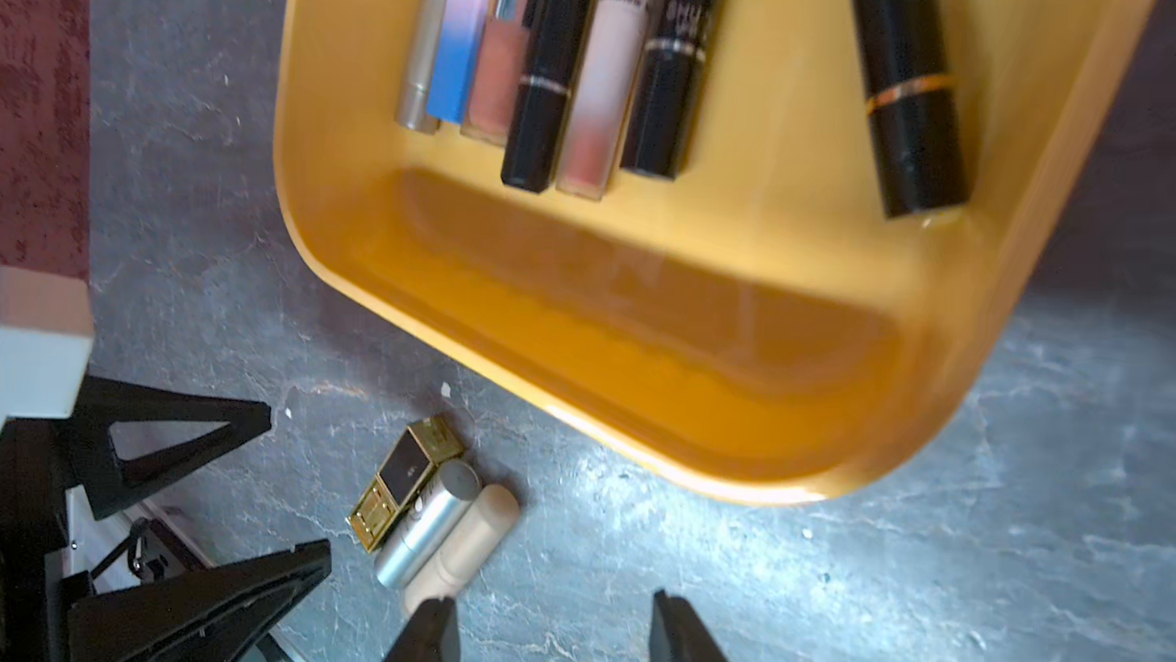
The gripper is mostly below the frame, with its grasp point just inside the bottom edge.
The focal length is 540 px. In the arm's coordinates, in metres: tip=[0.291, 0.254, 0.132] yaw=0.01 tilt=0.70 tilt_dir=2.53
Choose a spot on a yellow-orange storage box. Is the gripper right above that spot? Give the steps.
Yellow-orange storage box: at (620, 427)
Going straight down, the gripper lands at: (744, 450)
Error right in the image ≈ -0.017 m
Error up in the image ≈ 0.019 m
Image right, in the arm's axes = (cos(yaw), sin(yaw)) = (cos(0.01), sin(0.01)) = (1.000, 0.010)
Image up, in the arm's axes = (-sin(yaw), cos(yaw)) = (-0.010, 1.000)
Move = error right · image right + error up · image up = -0.017 · (1.000, 0.010) + 0.019 · (-0.010, 1.000) = (-0.017, 0.019) m
New position = tip + move = (0.291, 0.254) + (-0.017, 0.019) = (0.274, 0.273) m
Length of the move = √((-0.017)² + 0.019²) = 0.025 m
Lined up (within 0.02 m)? 0.025 ≥ 0.02, so no
